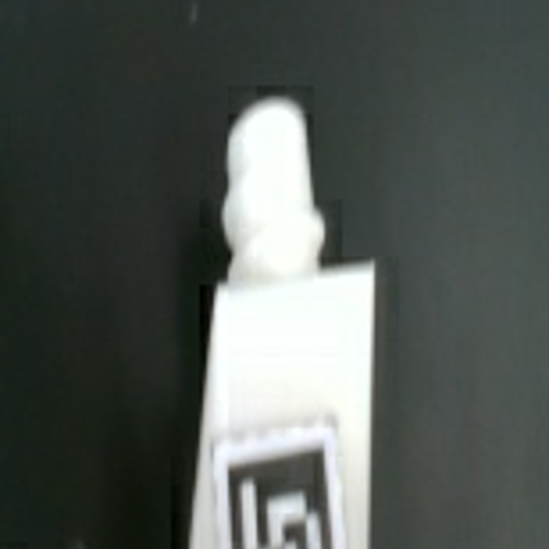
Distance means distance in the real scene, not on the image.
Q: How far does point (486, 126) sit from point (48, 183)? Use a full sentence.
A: The direct distance between point (48, 183) and point (486, 126) works out to 13.3 cm.
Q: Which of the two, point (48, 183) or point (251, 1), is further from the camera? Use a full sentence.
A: Between point (48, 183) and point (251, 1), the object deeper in the scene is point (251, 1).
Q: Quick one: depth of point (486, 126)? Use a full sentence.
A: The camera sees point (486, 126) at a depth of 18.2 cm.
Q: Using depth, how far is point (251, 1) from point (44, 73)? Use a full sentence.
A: The vector from point (251, 1) to point (44, 73) has a length of 6.1 cm.
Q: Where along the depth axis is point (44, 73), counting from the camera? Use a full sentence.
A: Point (44, 73) is at a depth of 15.9 cm.
